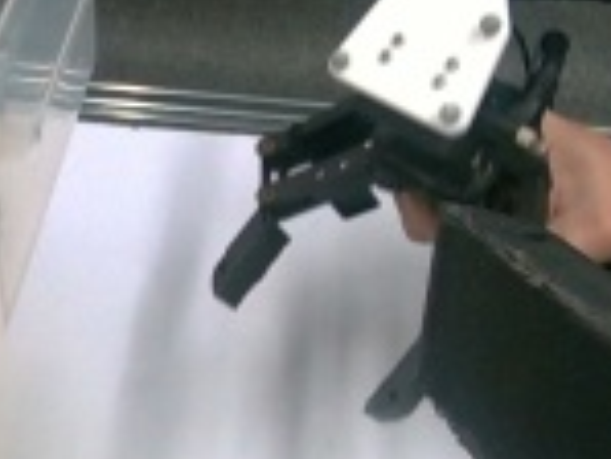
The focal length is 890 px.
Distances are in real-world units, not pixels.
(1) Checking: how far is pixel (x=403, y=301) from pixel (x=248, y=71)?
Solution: The vector from pixel (x=403, y=301) to pixel (x=248, y=71) has a length of 115.4 centimetres.
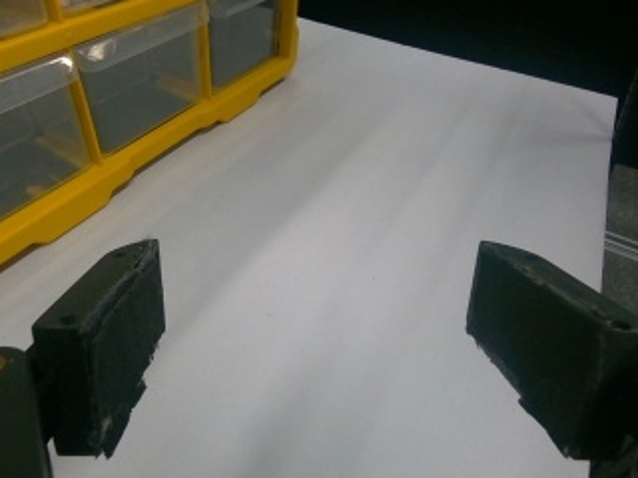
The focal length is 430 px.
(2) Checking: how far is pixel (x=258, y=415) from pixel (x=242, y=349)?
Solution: The vector from pixel (x=258, y=415) to pixel (x=242, y=349) has a length of 3.8 centimetres.
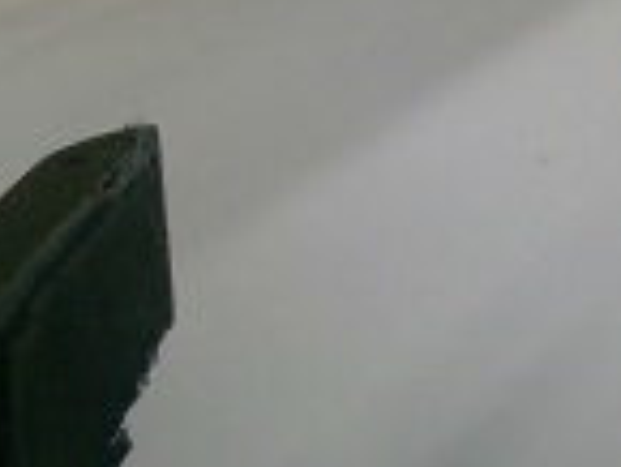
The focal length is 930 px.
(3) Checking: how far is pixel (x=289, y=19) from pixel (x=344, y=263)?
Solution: The vector from pixel (x=289, y=19) to pixel (x=344, y=263) has a length of 8.3 centimetres.
